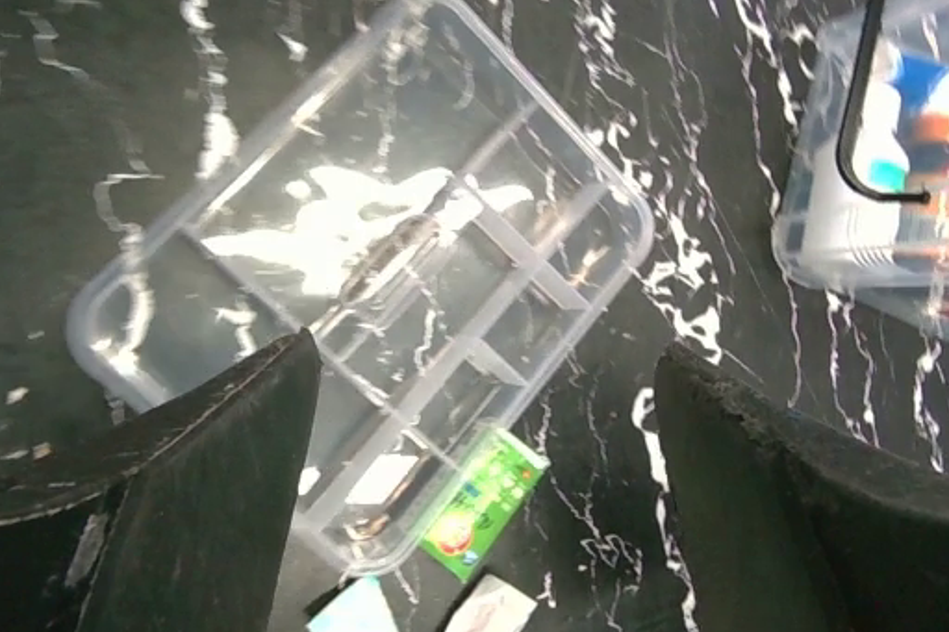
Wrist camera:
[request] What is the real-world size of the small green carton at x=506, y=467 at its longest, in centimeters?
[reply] About 5.8cm
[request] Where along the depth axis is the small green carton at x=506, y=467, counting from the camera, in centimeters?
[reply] About 30.8cm
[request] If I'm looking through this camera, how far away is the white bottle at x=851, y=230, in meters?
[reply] About 0.353m
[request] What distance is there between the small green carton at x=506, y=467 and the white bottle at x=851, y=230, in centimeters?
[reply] About 20.3cm
